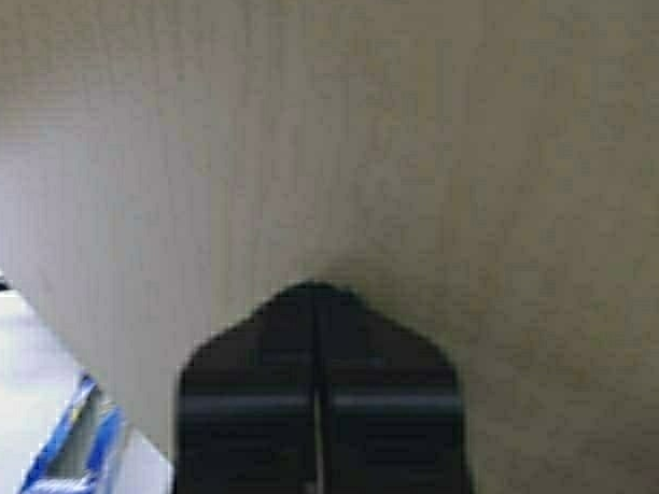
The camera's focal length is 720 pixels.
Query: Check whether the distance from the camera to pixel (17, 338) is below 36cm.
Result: no
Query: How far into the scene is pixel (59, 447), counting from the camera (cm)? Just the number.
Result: 63.3
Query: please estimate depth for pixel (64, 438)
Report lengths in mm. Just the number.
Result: 639
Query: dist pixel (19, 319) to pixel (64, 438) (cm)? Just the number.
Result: 16.5
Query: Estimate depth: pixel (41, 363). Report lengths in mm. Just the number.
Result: 708
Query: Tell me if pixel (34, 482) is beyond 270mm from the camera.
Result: yes
